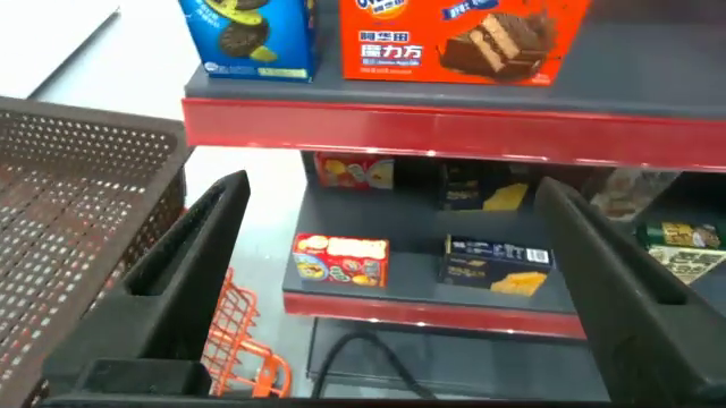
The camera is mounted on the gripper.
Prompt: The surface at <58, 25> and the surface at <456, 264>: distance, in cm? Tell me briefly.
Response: They're about 234.2 cm apart.

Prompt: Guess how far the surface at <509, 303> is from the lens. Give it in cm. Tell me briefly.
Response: Estimated at 65.4 cm.

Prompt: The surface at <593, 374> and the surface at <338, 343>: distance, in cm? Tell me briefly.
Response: roughly 66.9 cm

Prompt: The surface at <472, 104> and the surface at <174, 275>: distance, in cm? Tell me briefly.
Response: roughly 26.9 cm

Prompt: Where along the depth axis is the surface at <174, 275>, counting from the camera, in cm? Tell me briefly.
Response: Close to 8.7 cm.

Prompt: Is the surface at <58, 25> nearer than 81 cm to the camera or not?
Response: nope

